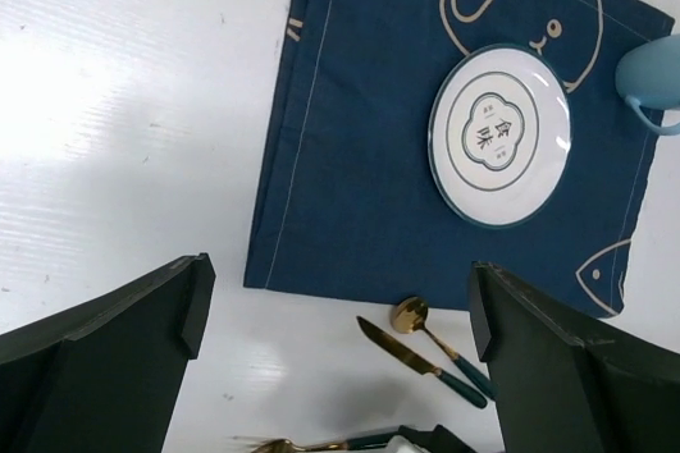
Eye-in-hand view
from the fingertips, is the gold fork seen at (273, 452) under 0.2 meters away
Return a boolean. False
Is the spoon seen at (410, 315) within a radius of 0.16 meters around the gripper fingertips? Return a boolean. False
After a 0.6 meters push forward along its pointing axis, is the end effector still shy of the round white plate seen at (501, 120)? Return a boolean. False
Measure the sideways offset of the round white plate seen at (501, 120) from the jaws. [m] 0.147 meters right.
